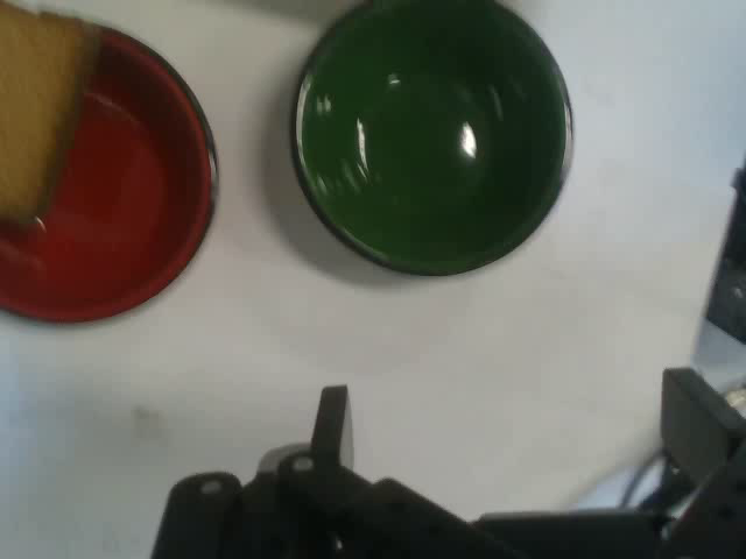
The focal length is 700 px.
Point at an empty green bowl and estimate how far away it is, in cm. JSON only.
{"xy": [430, 135], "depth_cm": 42.5}
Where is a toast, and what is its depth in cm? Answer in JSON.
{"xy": [36, 111], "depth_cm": 33.5}
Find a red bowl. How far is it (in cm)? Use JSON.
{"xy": [118, 221], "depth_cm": 40.5}
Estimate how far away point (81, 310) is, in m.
0.380
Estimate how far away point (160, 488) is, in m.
0.430
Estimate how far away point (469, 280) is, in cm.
45.1
